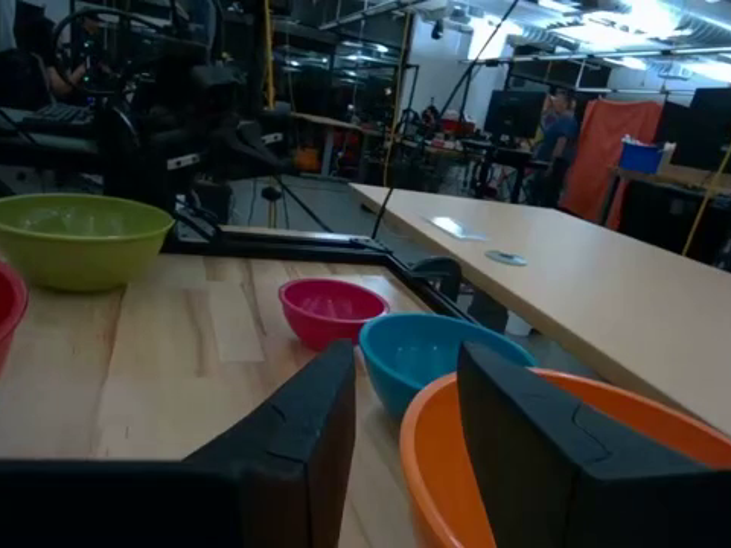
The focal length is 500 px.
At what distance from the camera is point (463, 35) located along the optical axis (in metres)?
5.48

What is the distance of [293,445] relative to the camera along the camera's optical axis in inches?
2.45

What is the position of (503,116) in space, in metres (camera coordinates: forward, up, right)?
(4.734, 1.495, 1.306)

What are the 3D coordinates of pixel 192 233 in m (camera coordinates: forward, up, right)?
(0.750, 0.061, -0.263)

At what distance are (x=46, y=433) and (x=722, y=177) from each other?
2.93m

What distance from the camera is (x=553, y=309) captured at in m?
0.67

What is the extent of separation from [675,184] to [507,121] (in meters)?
2.16

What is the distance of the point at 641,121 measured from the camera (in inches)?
147.49

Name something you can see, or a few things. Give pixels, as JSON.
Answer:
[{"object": "orange bowl", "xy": [437, 455]}]

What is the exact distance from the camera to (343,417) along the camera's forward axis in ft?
0.29

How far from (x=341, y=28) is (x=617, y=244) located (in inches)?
201.57

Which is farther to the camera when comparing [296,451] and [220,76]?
[220,76]

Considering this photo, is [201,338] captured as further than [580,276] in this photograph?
No

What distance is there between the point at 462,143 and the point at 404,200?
3.79 m

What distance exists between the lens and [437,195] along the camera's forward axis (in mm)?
1534

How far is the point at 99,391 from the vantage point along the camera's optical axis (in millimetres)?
384

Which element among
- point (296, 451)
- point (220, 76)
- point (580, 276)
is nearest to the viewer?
point (296, 451)

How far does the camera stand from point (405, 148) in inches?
201.19
